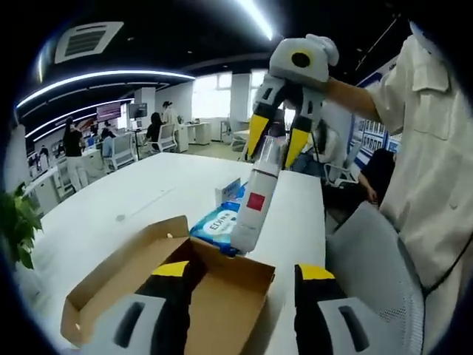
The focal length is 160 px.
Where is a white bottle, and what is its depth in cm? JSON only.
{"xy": [264, 173], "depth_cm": 14.9}
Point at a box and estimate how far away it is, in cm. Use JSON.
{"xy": [229, 297], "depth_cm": 23.4}
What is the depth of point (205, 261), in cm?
26.3
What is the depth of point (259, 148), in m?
0.158
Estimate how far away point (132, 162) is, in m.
2.232
